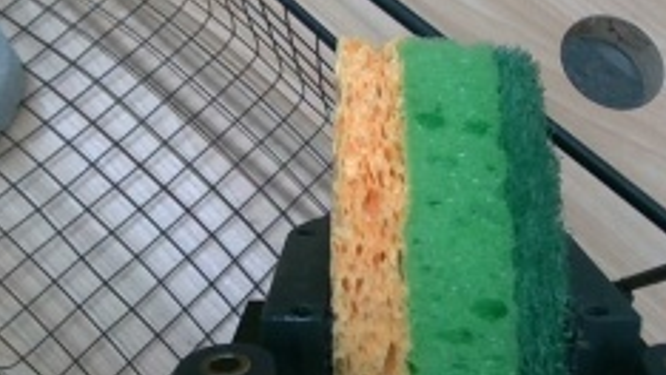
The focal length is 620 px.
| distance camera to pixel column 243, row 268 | 23 cm |
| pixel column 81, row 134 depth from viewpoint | 24 cm |
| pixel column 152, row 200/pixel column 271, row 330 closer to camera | pixel column 271, row 330 |
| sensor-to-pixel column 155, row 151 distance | 24 cm |
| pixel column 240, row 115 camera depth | 25 cm |
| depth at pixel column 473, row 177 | 8 cm |
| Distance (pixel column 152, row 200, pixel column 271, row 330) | 17 cm |
